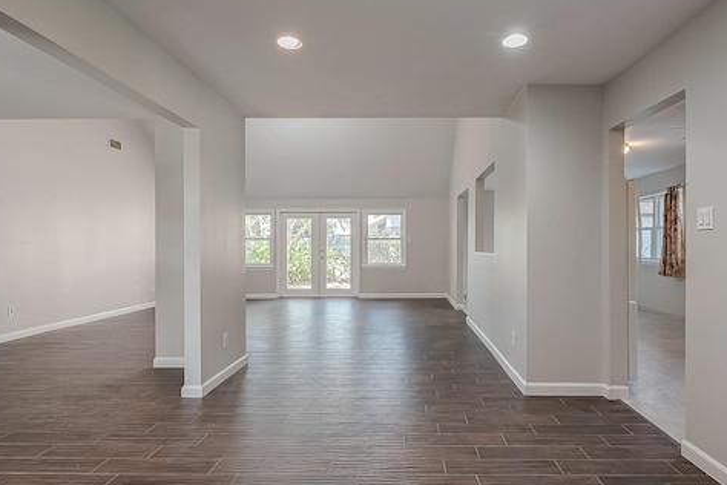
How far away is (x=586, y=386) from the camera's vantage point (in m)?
3.75

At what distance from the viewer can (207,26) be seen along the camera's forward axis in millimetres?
2613

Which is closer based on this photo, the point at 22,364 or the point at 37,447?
the point at 37,447

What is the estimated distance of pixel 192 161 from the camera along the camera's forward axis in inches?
147

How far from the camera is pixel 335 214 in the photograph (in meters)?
9.88

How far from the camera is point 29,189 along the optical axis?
250 inches

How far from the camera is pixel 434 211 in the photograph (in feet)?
31.9

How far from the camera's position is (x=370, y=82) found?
3.52 meters

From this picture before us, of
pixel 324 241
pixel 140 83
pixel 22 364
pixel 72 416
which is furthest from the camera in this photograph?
pixel 324 241

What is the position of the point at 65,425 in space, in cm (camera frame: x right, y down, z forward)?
(-199, 122, 331)

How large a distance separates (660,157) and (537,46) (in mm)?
5472

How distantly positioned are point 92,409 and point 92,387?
2.02 feet

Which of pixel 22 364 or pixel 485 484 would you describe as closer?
pixel 485 484

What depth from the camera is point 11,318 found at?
610 centimetres

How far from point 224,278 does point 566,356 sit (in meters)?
2.93

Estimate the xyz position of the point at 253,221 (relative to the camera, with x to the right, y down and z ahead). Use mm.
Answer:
(-2301, -458, 10011)

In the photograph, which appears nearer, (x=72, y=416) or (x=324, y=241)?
(x=72, y=416)

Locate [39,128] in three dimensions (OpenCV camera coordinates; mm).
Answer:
(-4396, -1565, 6436)

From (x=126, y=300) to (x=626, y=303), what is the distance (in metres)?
7.67

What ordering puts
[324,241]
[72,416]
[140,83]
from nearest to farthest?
[140,83]
[72,416]
[324,241]

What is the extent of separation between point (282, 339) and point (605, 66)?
14.9ft

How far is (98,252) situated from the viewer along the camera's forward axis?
763 centimetres

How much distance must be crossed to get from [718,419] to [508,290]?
80.9 inches
